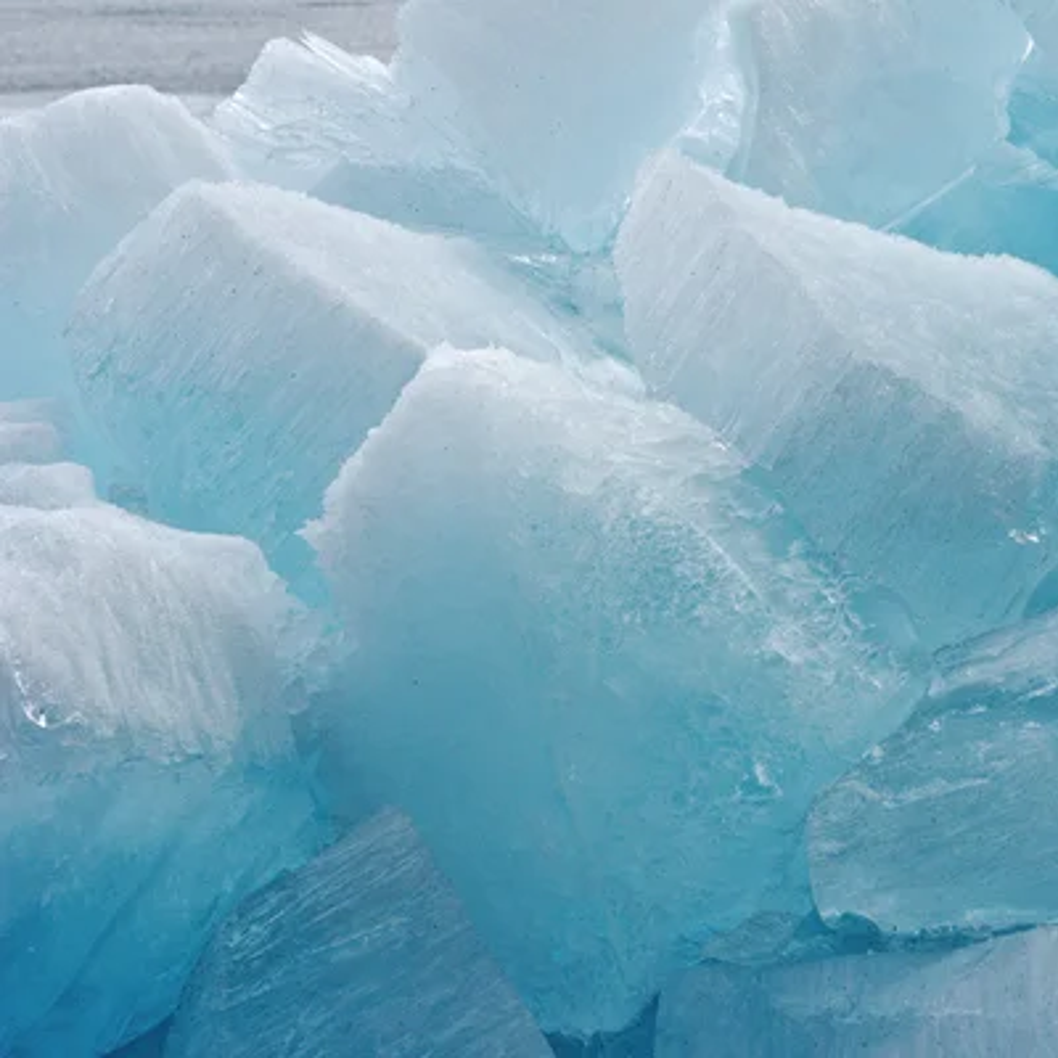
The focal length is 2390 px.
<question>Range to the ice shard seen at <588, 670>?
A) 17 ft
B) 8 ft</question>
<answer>B</answer>
